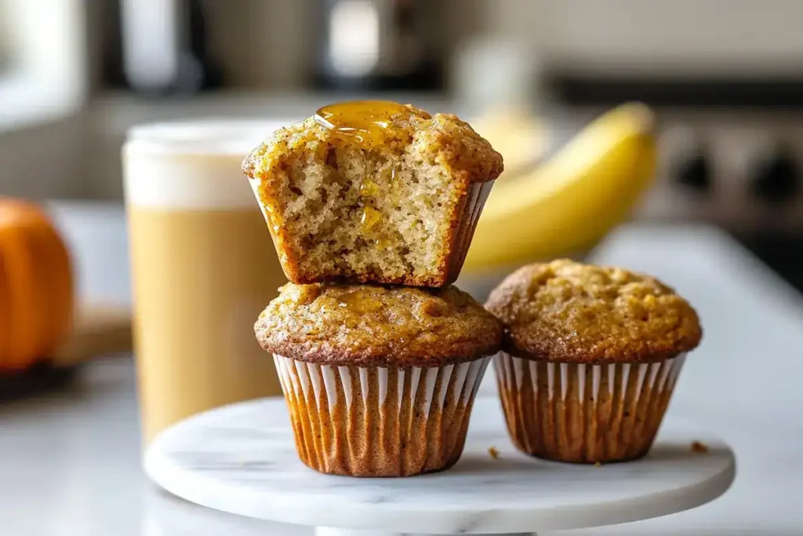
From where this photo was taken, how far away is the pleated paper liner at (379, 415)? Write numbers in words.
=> Forty-nine centimetres
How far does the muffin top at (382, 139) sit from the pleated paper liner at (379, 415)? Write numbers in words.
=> Eight centimetres
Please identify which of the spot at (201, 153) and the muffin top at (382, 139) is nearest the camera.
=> The muffin top at (382, 139)
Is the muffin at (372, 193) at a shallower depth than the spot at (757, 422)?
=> Yes
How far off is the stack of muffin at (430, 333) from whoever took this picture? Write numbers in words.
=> Forty-eight centimetres
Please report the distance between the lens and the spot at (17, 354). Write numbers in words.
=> Seventy centimetres
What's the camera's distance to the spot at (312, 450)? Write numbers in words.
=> Forty-nine centimetres
